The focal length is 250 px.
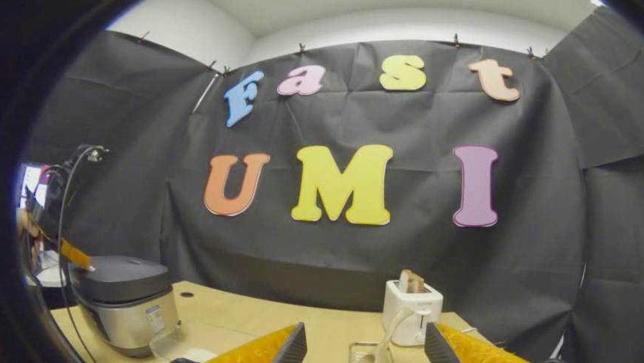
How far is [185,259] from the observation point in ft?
3.23

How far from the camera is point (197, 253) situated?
950mm

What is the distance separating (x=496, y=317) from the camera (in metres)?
0.53

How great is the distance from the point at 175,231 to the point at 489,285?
136.5 cm

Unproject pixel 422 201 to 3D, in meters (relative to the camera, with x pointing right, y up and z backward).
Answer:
(0.313, -0.063, -0.723)

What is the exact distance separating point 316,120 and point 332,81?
23.8 cm

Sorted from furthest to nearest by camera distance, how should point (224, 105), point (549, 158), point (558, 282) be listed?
point (224, 105)
point (549, 158)
point (558, 282)

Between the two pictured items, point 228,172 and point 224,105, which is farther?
point 224,105

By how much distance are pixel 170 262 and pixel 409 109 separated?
1.30m

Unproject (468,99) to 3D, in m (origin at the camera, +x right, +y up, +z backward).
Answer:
(0.515, 0.387, -0.765)

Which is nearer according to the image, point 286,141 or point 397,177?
point 397,177

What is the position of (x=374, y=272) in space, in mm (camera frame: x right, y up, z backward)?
(166, -324, -716)

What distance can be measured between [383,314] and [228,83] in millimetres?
1493

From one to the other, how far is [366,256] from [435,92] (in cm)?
74.0

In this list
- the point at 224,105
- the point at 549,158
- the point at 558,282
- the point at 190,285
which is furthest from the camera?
the point at 224,105

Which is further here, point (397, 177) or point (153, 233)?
point (153, 233)

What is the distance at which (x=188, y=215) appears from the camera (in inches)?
39.43

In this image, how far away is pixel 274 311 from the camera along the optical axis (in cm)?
70.0

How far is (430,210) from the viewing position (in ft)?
2.31

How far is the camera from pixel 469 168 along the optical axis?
2.281ft

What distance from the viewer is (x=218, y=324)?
53.6 centimetres

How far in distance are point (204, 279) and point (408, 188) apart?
947 mm

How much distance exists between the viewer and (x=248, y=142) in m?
1.06
